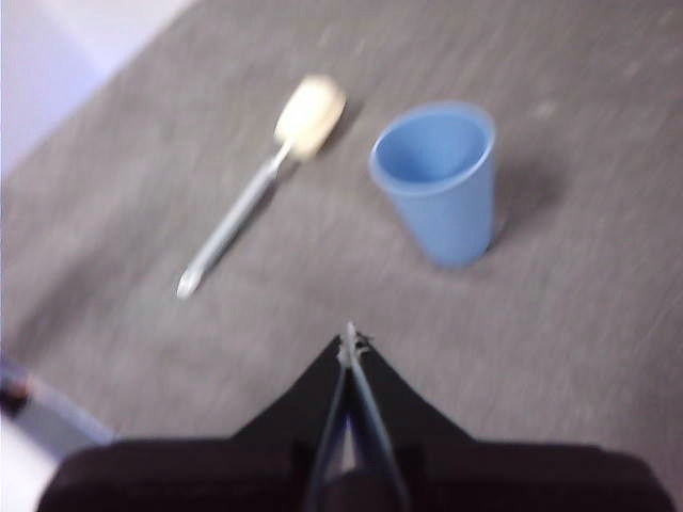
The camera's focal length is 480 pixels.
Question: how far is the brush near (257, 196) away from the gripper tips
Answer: 40.3 centimeters away.

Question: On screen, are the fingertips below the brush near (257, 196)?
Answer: Yes.

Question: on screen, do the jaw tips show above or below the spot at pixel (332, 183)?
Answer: In the photo, the jaw tips are below the spot at pixel (332, 183).

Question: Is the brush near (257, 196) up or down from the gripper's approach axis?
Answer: The gripper should go down.

